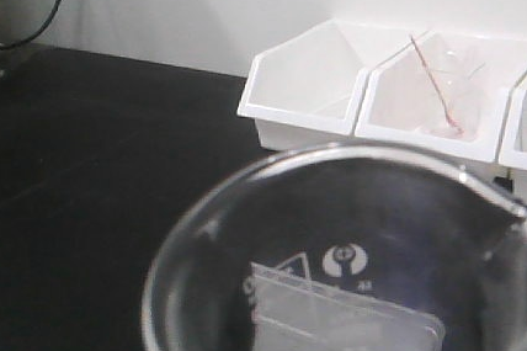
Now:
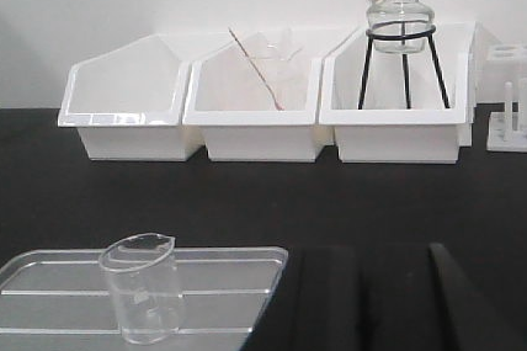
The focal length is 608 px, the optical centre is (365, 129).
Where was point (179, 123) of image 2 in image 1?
[351, 134]
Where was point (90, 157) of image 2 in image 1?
[261, 143]
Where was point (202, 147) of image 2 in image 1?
hidden
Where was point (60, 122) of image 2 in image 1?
[240, 112]
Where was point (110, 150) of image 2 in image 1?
[280, 144]
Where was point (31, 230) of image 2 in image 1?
hidden
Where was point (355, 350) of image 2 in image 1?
on the gripper
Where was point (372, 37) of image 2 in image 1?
out of view
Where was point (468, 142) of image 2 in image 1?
out of view
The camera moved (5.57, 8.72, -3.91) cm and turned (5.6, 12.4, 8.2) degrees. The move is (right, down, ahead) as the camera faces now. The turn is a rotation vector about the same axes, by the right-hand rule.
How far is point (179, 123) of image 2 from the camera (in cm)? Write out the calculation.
Match in image 1: (351, 134)
Lens distortion: small
Without the rotation = (351, 134) rotated by (-5.6, -12.4, -8.2) degrees = (222, 206)
Shift in y = 206 - 123 = 83 px
Pixels from centre = 206 - 129 = 77 px
Depth = (focal length · move down - pixels from centre · move ahead) / shift = (608 · 8.72 - 77 · (-3.91)) / 83 = (5301.76 - (-301.07)) / 83 = 5602.83 / 83 = 67.5 cm
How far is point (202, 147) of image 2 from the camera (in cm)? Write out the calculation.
Match in image 1: hidden, so can't triangulate
Estimated depth ≈ 74.9 cm
